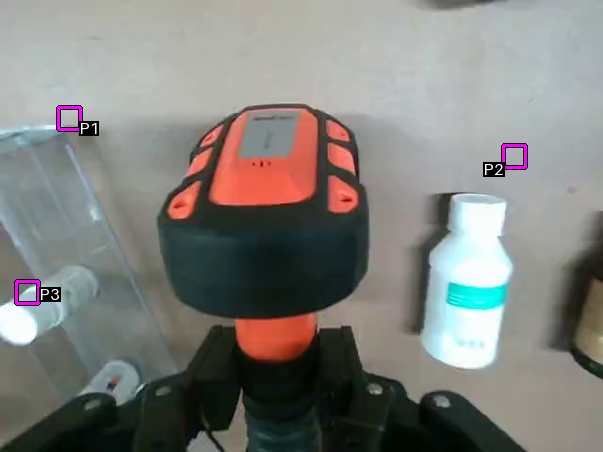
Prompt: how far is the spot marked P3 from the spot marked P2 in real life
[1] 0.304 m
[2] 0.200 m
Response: 1

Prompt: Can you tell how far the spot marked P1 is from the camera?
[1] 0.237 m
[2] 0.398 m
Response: 1

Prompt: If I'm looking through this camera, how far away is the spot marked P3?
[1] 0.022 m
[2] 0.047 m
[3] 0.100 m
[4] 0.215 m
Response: 4

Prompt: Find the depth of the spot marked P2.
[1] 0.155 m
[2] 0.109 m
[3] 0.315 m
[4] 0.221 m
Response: 4

